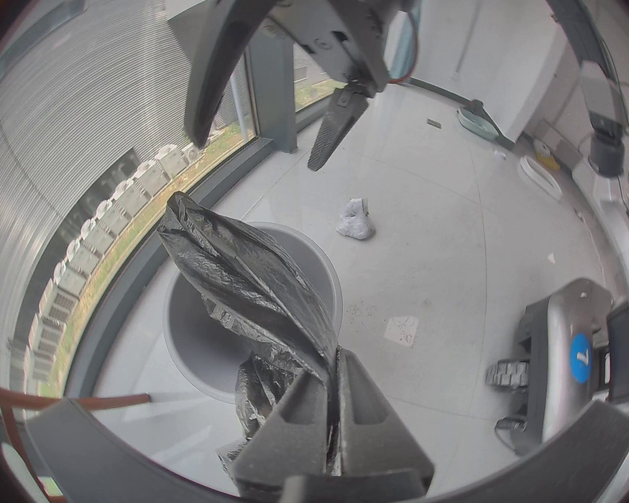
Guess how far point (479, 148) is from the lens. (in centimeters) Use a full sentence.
The range from the camera to point (479, 148) is 95.1 centimeters.
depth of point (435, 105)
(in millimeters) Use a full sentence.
Seen from the camera, point (435, 105) lies at a depth of 1381 millimeters.
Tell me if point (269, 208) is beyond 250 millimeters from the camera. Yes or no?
Yes.
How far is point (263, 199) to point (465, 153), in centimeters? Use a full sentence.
Taking depth into account, point (263, 199) and point (465, 153) are 119.0 centimeters apart.
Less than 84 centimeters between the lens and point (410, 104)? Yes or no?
No.
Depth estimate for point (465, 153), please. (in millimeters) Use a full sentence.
The camera sees point (465, 153) at a depth of 881 millimeters.
